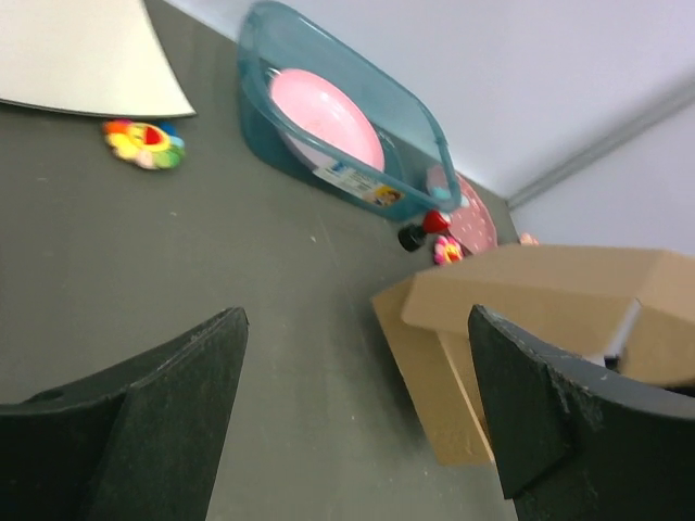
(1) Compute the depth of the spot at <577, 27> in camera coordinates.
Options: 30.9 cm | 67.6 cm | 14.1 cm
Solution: 67.6 cm
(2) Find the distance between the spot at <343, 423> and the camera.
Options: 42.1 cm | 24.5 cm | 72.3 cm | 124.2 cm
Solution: 42.1 cm
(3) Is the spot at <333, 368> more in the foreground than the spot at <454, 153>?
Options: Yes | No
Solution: Yes
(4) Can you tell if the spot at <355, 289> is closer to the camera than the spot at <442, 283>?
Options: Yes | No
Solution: No
